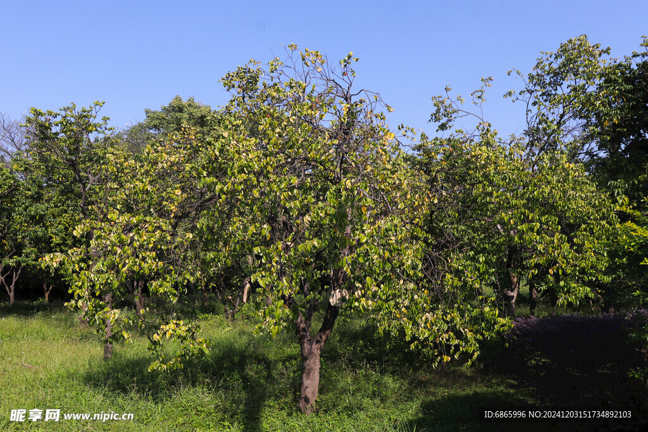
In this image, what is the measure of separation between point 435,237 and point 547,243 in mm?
2530

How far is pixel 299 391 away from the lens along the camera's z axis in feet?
34.3

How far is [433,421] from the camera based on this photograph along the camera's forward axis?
8.98 m

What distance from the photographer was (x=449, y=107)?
1488 centimetres

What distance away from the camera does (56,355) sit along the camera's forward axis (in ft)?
42.2

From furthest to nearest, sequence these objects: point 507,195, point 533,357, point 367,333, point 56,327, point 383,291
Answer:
point 56,327 > point 367,333 > point 533,357 > point 507,195 > point 383,291

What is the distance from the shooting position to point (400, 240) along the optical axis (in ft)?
26.3

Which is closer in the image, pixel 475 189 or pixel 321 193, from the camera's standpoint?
pixel 321 193

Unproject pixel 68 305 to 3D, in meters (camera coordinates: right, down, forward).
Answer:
(-4.51, 1.57, 7.43)

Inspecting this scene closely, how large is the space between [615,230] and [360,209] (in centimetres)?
716

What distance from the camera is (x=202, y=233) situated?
762 cm

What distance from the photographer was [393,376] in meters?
11.7

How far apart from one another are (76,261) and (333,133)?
5.16 metres

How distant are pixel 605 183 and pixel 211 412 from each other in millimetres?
16229

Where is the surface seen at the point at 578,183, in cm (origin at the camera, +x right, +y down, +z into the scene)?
(636, -82, 1056)

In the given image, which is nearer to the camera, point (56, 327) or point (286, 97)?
point (286, 97)

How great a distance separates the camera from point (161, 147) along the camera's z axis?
9.41 meters

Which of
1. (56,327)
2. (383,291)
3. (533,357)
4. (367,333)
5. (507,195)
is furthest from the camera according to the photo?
(56,327)

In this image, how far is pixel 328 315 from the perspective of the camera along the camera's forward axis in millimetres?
9469

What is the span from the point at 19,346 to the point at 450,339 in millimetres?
13951

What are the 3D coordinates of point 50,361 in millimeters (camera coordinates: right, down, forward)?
(-7864, 4192, 12148)

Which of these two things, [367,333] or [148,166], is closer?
[148,166]

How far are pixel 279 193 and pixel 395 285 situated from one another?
2673mm
